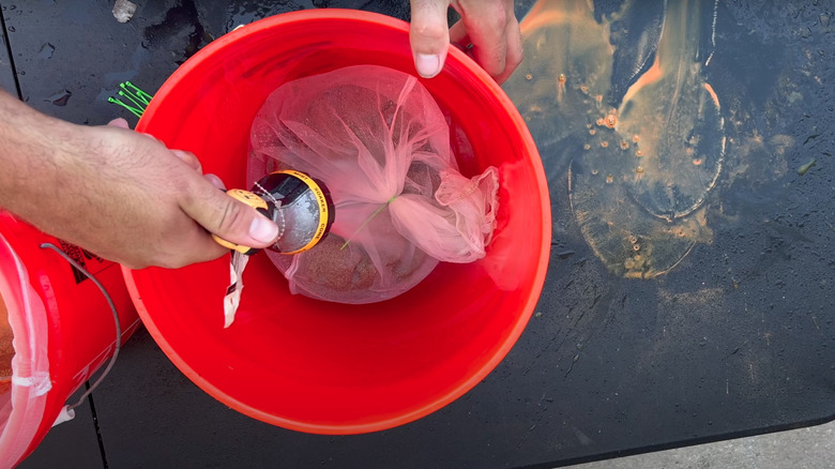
To grasp the small bottle near <289, 210>, the gripper must open about 6cm.
Width-wise, the mesh bag near <373, 181> comes in at 19cm.
The bucket rim near <519, 131> has a width of 28cm.
Going straight from the mesh bag near <373, 181> to the bucket rim near <519, 131> covers 16cm.
Measured from the camera, the white paper tag near <234, 287> is 50cm away.
